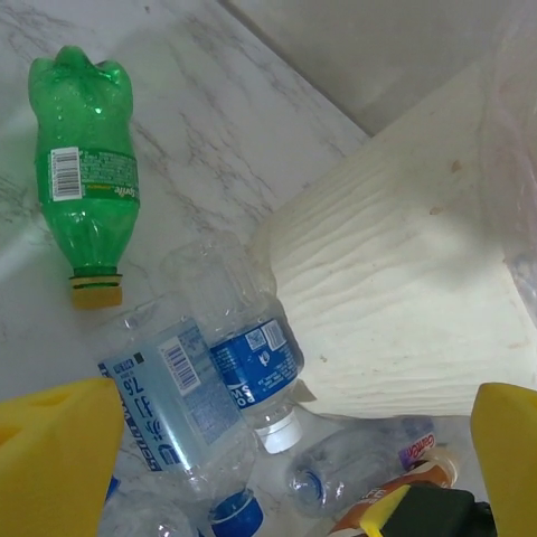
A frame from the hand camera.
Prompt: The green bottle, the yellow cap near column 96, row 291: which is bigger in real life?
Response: the green bottle

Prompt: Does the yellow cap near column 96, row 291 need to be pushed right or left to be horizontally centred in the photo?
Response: right

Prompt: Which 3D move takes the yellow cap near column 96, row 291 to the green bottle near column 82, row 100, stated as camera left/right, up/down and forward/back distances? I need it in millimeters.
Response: left 8 mm, then up 118 mm, then back 4 mm

